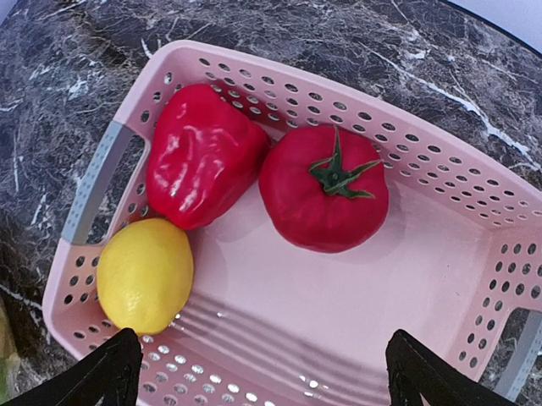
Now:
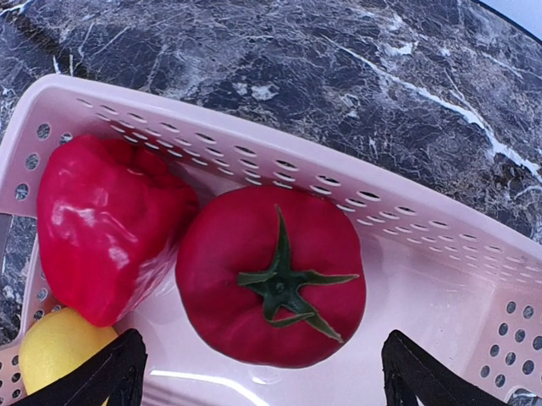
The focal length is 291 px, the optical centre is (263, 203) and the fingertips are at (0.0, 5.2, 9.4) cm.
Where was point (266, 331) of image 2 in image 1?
[325, 208]
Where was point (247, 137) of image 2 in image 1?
[320, 85]
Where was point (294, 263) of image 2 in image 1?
[343, 166]
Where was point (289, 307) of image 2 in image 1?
[340, 190]
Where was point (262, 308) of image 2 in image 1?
[323, 190]
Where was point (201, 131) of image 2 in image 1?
[291, 82]
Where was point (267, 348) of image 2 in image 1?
[324, 223]
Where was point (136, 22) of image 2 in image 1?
[216, 20]
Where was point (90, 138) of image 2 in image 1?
[206, 85]
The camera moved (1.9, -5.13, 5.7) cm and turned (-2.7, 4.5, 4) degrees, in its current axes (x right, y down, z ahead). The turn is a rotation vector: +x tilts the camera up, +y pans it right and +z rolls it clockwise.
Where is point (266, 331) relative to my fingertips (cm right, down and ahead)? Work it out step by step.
Match in image 1: (325, 208)
Lens distortion: small
With the camera's turn undone = (325, 208) rotated by (2.7, -4.5, -4) degrees = (301, 191)
Shift in y = 191 - 331 = -140 px
Pixels from centre = 191 - 203 = -12 px
Depth = (focal length * move down - pixels from centre * move ahead) / shift = (291 * (-5.13) - (-12) * 5.7) / (-140) = (-1492.83 - (-68.4)) / (-140) = -1424.43 / (-140) = 10.2 cm
Right of the camera: about 0.1 cm
Down from the camera: about 4.8 cm
From the fingertips = (right, down, depth) - fingertips = (0.1, 4.8, 10.2) - (0.0, 5.2, 9.4) = (0.1, -0.4, 0.8) cm
Between the fingers? maybe
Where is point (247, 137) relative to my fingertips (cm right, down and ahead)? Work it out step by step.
Match in image 1: (320, 85)
Lens distortion: too large to triangulate
Estimated depth: about 8.5 cm
Right of the camera = (x - centre x) * depth / focal length = (247 - 263) * 8.5 / 291 = -0.5 cm
Down from the camera = (y - centre y) * depth / focal length = (137 - 203) * 8.5 / 291 = -1.9 cm
From the fingertips = (right, down, depth) - fingertips = (-0.5, -1.9, 8.5) - (0.0, 5.2, 9.4) = (-0.5, -7.1, -0.9) cm
Between the fingers? no
